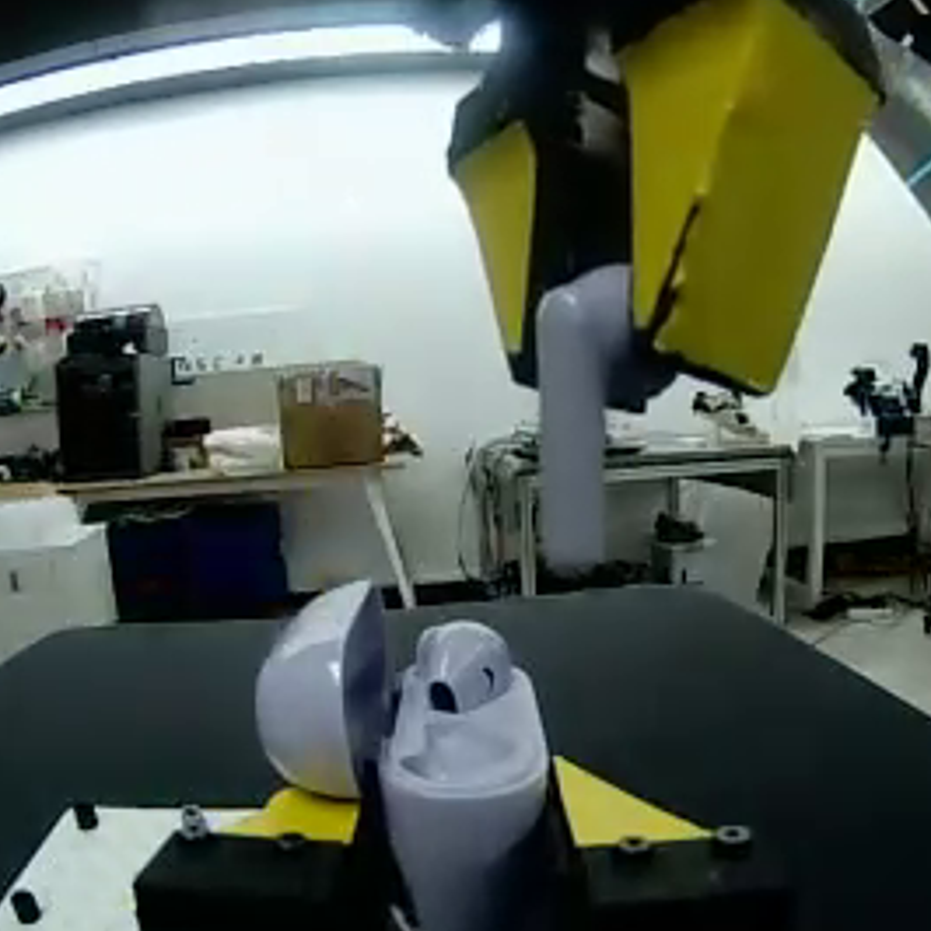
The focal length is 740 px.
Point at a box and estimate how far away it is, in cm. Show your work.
Position in the image: (327, 404)
Edge pixels: (281, 416), (379, 416)
Apparent span = 379 - 281 = 98 px
True span ≈ 32.9 cm
Depth = focal length * true span / apparent span = 740 * 32.9 / 98 = 248.4 cm
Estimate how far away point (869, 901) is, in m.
0.24
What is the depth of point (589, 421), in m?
0.07
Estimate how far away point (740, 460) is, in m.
2.38
